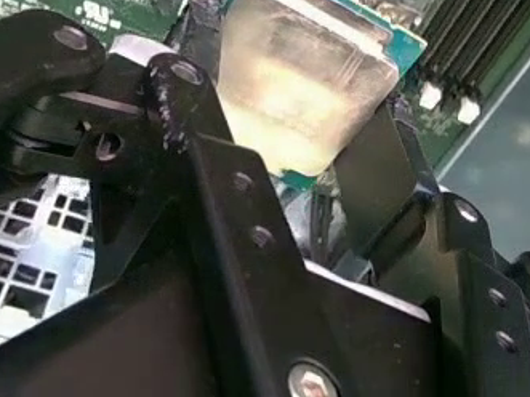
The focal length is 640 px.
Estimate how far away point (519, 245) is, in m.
0.25
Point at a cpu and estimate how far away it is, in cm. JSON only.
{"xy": [292, 63], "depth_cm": 14.3}
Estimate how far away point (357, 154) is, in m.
0.15
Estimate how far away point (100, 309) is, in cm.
6.7
